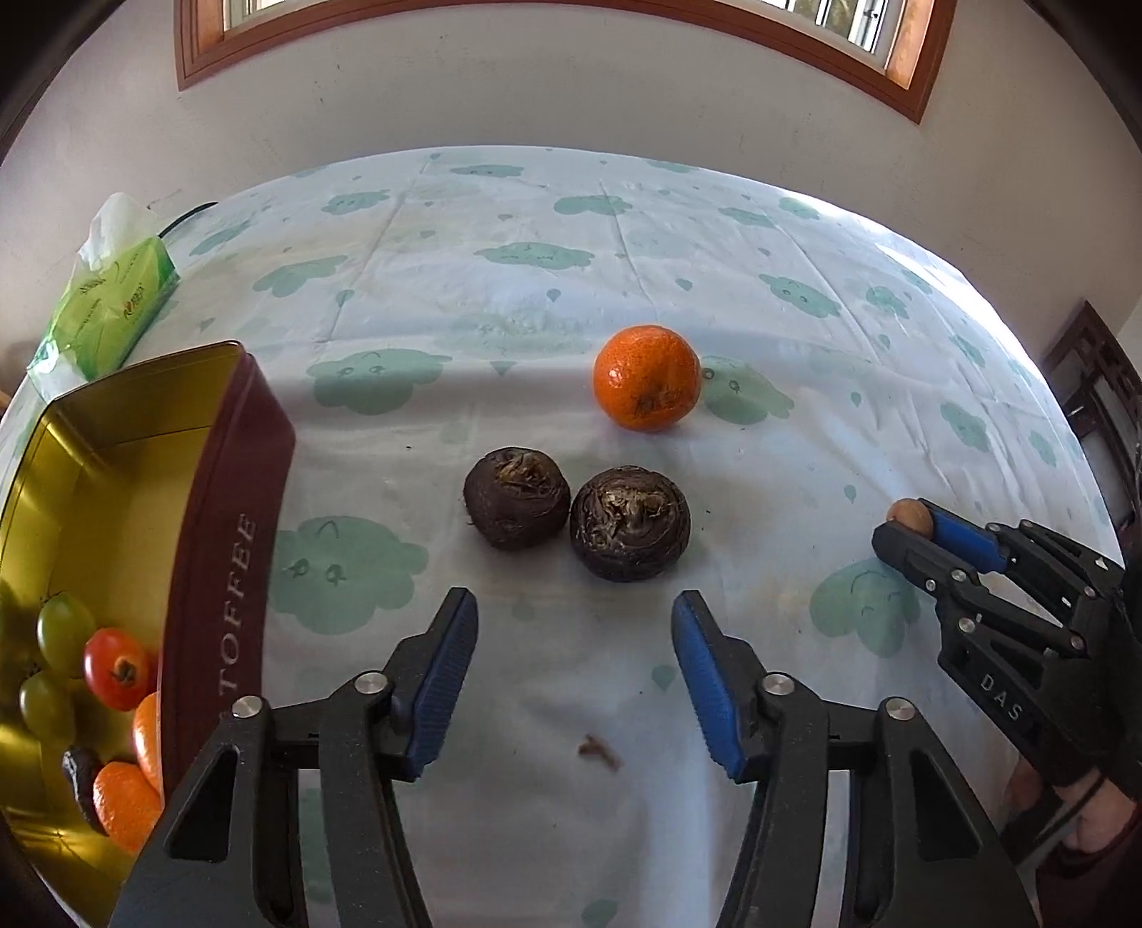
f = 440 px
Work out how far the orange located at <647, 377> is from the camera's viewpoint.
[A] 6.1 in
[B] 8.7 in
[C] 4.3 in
A
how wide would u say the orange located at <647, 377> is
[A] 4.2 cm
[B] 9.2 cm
A
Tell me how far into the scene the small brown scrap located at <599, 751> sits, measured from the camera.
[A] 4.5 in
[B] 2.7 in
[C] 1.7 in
A
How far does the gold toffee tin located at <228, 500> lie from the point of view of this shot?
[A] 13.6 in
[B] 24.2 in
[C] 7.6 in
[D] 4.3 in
D
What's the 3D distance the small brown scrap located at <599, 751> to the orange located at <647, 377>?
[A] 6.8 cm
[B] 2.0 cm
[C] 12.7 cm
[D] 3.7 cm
C
